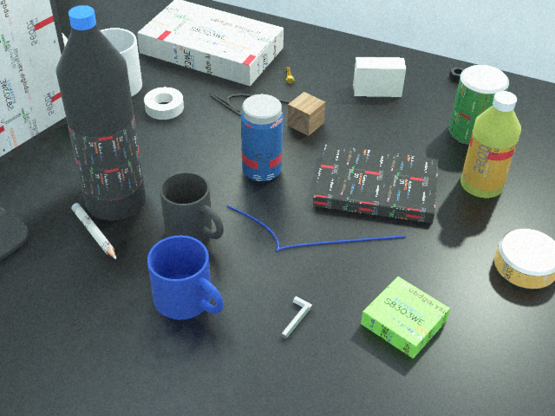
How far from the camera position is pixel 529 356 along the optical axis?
3.124 ft

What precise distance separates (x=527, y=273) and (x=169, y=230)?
483mm

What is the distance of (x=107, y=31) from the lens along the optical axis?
51.27 inches

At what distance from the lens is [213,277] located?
103.4 cm

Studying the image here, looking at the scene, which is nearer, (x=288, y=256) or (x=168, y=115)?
(x=288, y=256)

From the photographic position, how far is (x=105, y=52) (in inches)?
37.14

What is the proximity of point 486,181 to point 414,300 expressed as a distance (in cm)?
25.5

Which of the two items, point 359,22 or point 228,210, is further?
point 359,22

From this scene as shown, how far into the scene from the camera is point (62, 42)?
1067mm

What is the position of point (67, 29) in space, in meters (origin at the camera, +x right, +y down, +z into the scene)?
(-0.399, -0.340, 1.465)

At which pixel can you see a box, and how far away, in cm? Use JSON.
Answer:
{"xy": [379, 76], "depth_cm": 129.8}

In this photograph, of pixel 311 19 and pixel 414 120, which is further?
pixel 311 19

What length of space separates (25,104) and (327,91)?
1.693 ft

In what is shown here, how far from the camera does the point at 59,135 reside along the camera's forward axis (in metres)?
1.240

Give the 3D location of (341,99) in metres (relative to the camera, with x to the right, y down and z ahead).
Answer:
(0.109, -0.186, 1.321)

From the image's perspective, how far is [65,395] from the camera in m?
0.903

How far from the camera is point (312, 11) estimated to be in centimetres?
171.1

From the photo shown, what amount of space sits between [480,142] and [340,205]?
218 mm
